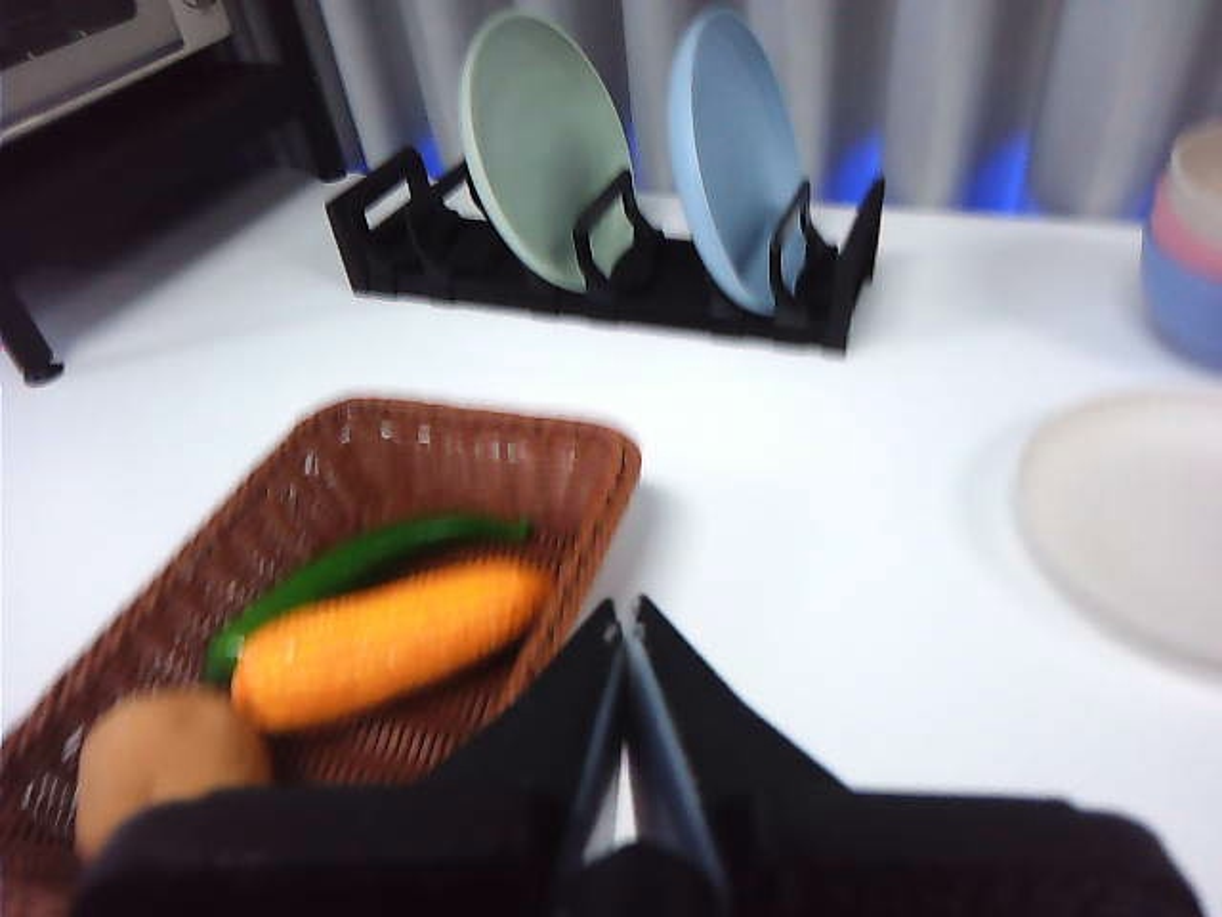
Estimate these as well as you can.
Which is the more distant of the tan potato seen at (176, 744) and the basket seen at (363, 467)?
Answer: The basket.
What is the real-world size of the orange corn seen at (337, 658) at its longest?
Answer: 13.6 centimetres.
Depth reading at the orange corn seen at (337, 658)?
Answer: 35.7 centimetres.
